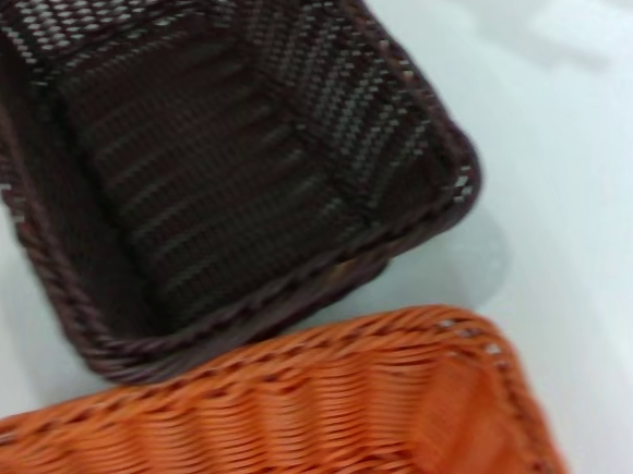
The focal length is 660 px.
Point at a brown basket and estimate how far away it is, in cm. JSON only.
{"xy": [219, 149], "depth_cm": 40.8}
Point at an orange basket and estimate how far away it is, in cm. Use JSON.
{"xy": [418, 391], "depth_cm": 29.0}
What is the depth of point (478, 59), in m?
0.46
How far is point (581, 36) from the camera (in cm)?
47.2
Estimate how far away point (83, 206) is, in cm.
35.4
